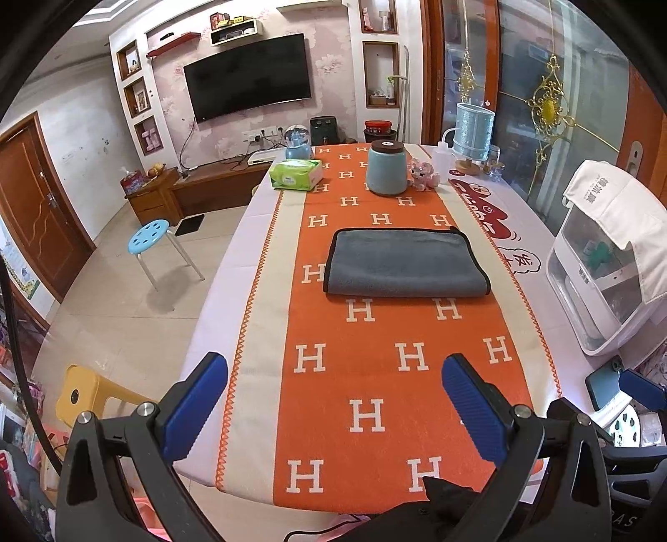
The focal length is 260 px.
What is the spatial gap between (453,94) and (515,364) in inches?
63.43

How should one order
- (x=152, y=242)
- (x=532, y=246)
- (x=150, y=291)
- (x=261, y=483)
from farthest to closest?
(x=150, y=291)
(x=152, y=242)
(x=532, y=246)
(x=261, y=483)

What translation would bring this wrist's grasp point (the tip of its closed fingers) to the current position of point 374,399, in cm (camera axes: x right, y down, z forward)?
(5.7, 12.4, 18.9)

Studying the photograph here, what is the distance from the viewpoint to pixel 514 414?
0.201 feet

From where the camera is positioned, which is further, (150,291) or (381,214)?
(150,291)

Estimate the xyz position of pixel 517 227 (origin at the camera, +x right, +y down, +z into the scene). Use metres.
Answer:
(0.505, -0.150, 0.555)

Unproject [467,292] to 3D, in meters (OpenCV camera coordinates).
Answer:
(0.237, 0.018, 0.406)

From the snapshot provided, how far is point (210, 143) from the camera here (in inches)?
81.32

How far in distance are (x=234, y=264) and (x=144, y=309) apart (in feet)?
4.910

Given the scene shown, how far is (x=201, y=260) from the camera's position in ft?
5.761

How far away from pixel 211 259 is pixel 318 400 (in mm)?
1718

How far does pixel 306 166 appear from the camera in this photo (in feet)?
2.267

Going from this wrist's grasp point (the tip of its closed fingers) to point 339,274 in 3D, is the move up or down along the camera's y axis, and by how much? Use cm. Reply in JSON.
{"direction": "up", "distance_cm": 4.8}

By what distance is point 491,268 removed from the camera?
18.11 inches

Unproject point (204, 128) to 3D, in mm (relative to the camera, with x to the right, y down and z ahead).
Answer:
(-1244, -1497, 1935)

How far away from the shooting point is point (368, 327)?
1.307 ft

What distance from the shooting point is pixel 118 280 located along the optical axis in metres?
1.720

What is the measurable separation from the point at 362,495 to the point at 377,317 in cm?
27.1

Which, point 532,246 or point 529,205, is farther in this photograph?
point 529,205

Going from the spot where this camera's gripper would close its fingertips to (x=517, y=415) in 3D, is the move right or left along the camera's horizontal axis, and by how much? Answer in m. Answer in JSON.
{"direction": "right", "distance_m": 0.062}

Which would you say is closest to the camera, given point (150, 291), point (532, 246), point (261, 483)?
point (261, 483)

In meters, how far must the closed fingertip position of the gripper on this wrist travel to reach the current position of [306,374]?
0.246

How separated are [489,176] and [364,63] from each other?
1630 mm

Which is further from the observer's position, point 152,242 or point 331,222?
point 152,242

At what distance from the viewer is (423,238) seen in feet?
1.701

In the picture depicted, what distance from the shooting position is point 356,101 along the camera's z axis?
1778 mm

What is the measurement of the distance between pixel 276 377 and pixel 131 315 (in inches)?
69.61
